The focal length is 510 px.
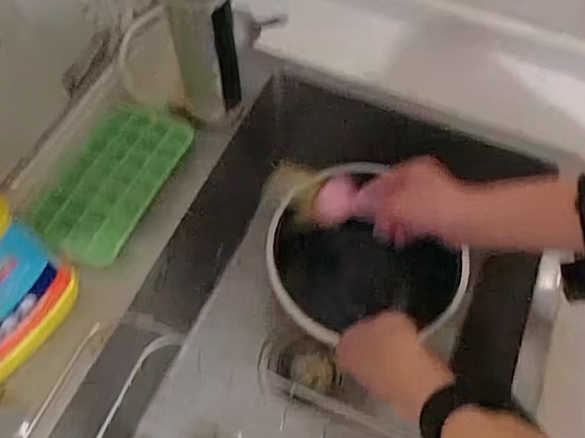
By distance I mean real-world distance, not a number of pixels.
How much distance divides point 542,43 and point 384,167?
0.234 m

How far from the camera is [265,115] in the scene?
60.5 cm

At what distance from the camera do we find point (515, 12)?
2.023ft

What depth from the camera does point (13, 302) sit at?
38.5cm

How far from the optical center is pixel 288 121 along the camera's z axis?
0.611 m

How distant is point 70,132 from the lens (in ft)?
1.736

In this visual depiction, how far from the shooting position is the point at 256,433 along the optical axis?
0.638m

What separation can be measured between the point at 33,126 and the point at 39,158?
33 mm

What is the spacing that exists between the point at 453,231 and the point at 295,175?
244 mm

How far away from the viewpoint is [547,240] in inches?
16.61

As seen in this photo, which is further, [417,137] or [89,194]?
[417,137]

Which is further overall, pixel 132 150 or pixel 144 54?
pixel 144 54

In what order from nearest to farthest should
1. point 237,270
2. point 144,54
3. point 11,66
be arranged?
point 11,66 < point 144,54 < point 237,270

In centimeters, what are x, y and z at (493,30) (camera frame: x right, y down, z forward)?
(24.2, -22.7, 61.6)

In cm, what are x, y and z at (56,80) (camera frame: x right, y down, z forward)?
(-23.8, -14.0, 51.7)

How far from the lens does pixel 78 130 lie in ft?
1.744

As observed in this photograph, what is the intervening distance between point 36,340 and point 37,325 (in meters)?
0.015

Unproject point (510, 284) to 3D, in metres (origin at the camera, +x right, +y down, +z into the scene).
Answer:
(0.225, 0.068, 0.528)

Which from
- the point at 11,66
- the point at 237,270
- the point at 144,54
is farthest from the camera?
the point at 237,270

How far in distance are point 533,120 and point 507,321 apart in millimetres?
240

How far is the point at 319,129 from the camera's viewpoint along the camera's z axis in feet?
2.031

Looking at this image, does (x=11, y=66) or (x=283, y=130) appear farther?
(x=283, y=130)

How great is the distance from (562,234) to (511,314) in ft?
0.476
